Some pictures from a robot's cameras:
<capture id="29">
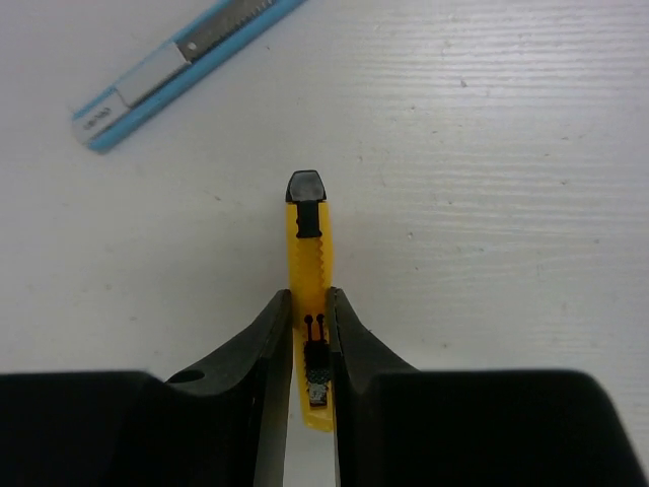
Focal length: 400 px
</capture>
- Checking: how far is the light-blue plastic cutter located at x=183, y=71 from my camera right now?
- Approximately 6.5 inches.
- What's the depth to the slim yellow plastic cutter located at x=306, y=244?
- Approximately 5.7 inches.
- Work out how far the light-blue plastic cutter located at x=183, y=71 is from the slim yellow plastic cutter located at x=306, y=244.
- Approximately 3.6 inches.
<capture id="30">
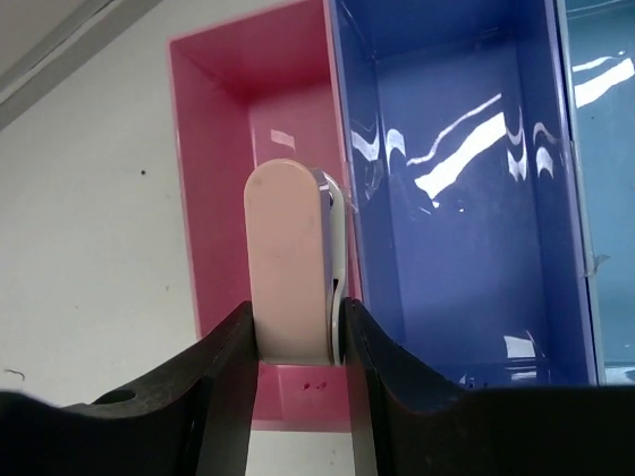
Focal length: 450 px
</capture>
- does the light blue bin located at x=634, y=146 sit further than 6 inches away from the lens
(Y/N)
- Y.
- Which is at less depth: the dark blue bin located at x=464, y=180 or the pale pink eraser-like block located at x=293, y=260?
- The pale pink eraser-like block.
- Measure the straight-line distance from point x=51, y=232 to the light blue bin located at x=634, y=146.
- Approximately 13.6 inches.
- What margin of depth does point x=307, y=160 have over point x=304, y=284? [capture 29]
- Approximately 1.0 inches.
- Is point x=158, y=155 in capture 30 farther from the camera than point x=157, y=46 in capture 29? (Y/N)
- Y.
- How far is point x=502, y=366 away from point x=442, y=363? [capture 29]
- Approximately 1.0 inches.
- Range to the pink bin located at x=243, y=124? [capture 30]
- Approximately 9.7 inches.
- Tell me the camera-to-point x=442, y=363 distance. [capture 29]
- Approximately 7.2 inches.
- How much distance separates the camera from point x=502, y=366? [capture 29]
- Approximately 7.0 inches.
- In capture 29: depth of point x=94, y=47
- Approximately 6.9 inches.
